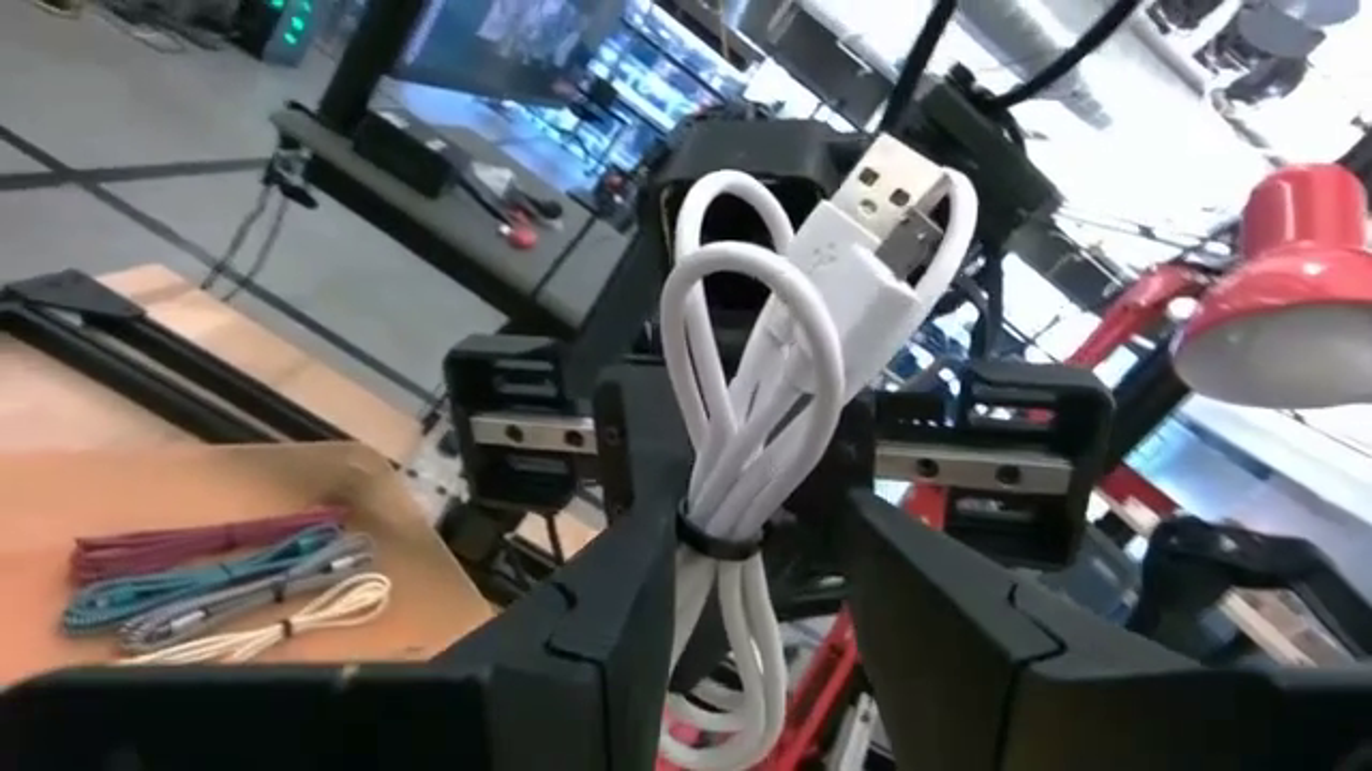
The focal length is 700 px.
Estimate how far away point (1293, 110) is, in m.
3.278
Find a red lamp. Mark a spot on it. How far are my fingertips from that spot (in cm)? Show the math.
Where the fingertips would meet: at (756, 514), depth ≈ 11.0 cm
Red lamp: at (1274, 341), depth ≈ 37.2 cm
Ahead = object depth - fingertip depth = 37.2 - 11.0 = 26.2 cm
Right of the fingertips ≈ 30.5 cm
Down from the fingertips ≈ -4.7 cm
Total distance = √(ahead² + right² + down²) = √(26.2² + 30.5² + (-4.7)²) = 40.5 cm
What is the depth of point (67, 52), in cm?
278.5
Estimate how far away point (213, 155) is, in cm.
286.5
